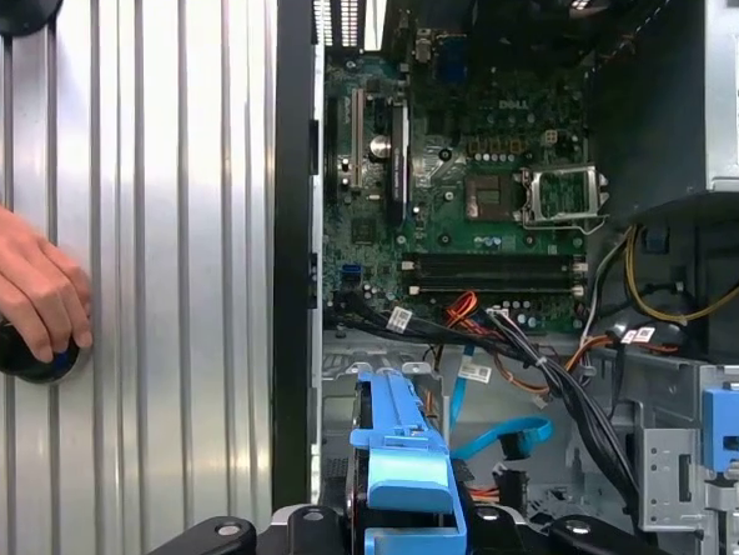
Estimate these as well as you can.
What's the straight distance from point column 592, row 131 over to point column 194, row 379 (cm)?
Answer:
42.2
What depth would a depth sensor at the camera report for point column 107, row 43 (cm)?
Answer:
45.9
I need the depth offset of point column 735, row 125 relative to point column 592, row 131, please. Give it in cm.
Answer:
-14.2
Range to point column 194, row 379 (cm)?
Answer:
44.4
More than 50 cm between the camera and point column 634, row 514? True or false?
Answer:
false
